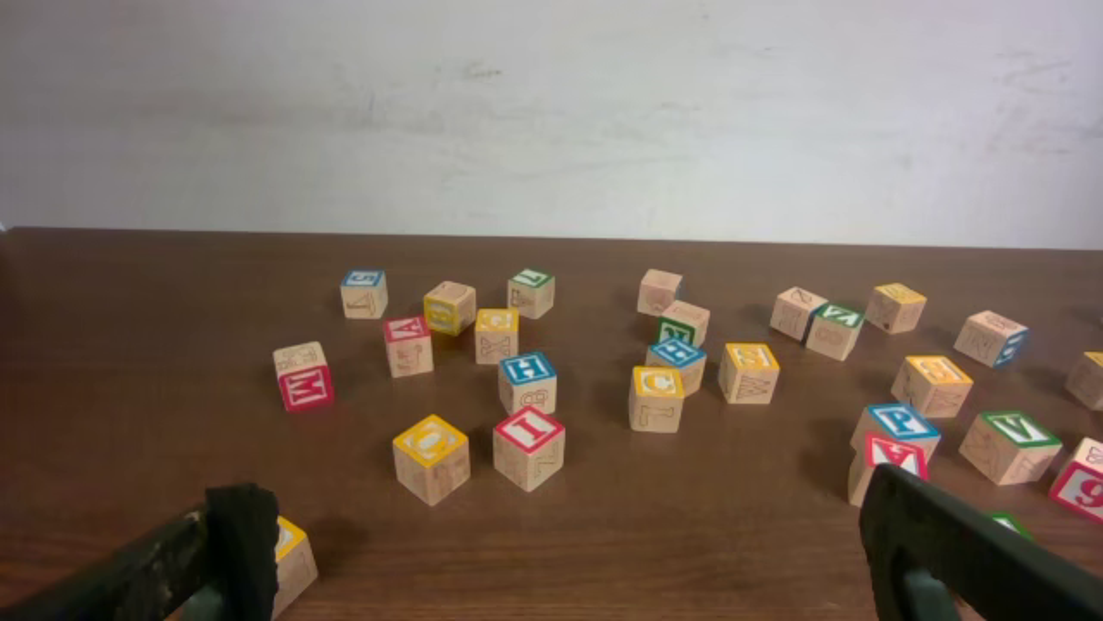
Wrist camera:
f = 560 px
[request] To help a person at the camera spot the block at <431, 445>, should I tell them it's right or left of the cube at <1009, 445>?
[reply] left
[request] Suppose the cube at <1009, 445> is to be moved into the block at <431, 445>'s column of the photo. Is the needed shift toward the right?
[reply] no
